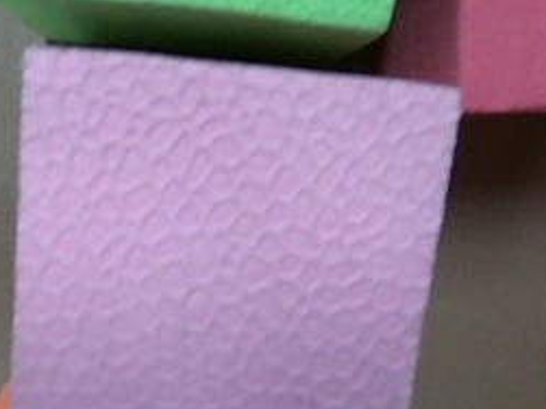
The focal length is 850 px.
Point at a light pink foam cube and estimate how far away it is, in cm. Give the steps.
Position in the image: (229, 220)
Edge pixels: (18, 254), (428, 287)
Size in pixels = sqrt((428 - 18)^2 + (287 - 254)^2) = 411 px
Actual size: about 5.8 cm
Depth = focal length * actual size / size in pixels = 850 * 5.8 / 411 = 12.0 cm
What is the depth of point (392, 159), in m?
0.115
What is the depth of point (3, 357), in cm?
18.5
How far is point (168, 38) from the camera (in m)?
0.132
